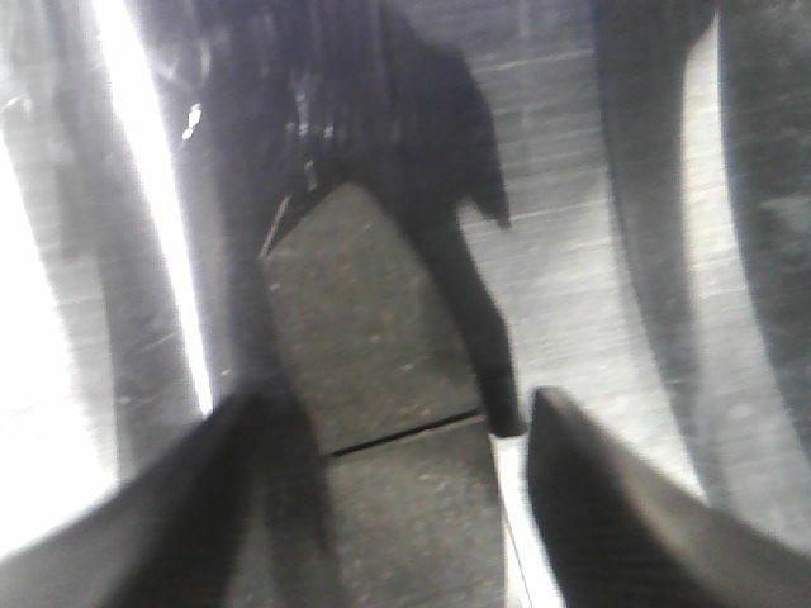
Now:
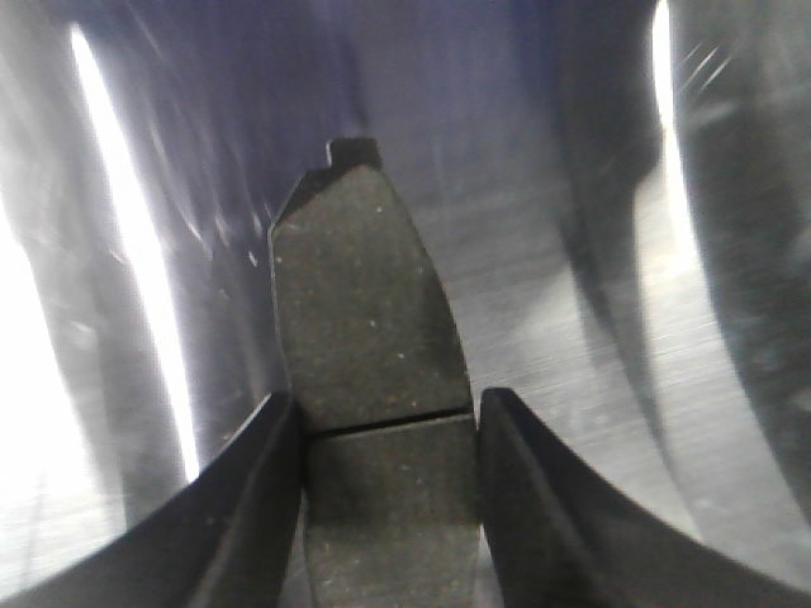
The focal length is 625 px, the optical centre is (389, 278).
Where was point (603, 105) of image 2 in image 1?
out of view
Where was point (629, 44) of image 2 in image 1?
out of view
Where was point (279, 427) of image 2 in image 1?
on the gripper
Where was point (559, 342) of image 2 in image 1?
[687, 278]
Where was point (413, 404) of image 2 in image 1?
moved
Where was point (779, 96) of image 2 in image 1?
out of view
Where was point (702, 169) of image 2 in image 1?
out of view
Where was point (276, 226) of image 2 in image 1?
moved
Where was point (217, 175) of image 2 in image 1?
out of view
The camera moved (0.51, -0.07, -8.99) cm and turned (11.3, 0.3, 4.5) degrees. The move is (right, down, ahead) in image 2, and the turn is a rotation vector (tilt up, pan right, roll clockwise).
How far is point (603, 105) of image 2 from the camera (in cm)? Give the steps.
Match in image 1: out of view, so can't triangulate
Estimated depth ≈ 25.0 cm
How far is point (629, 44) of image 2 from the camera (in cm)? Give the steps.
Match in image 1: out of view, so can't triangulate
Estimated depth ≈ 25.6 cm
